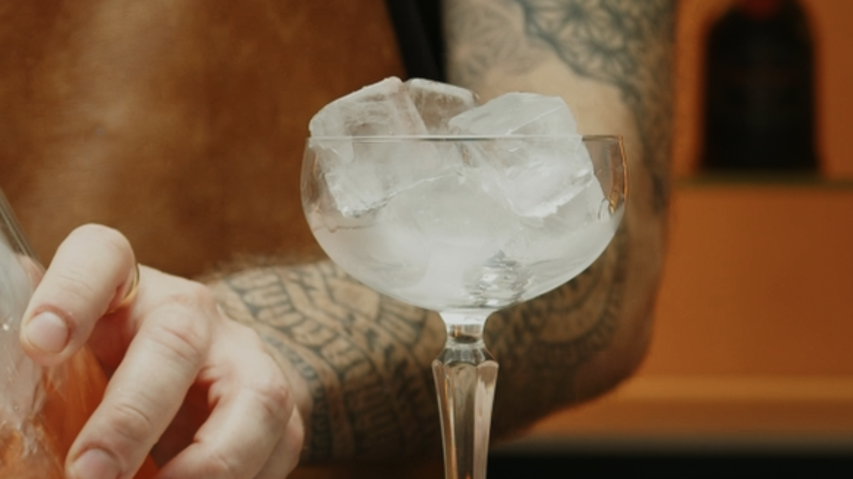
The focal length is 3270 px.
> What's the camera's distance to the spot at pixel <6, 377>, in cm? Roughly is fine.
Its depth is about 96 centimetres.
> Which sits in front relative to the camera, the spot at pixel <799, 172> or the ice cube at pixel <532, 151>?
Pretty sure it's the ice cube at pixel <532, 151>.
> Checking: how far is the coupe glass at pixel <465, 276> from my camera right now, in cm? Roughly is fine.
Maybe 100 centimetres.
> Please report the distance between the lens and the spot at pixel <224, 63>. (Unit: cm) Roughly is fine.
Its depth is about 131 centimetres.
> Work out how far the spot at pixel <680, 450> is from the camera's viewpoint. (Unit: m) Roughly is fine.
Roughly 1.95 metres from the viewpoint.
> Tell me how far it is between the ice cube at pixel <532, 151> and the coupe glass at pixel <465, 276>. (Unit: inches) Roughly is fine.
Just about 2 inches.
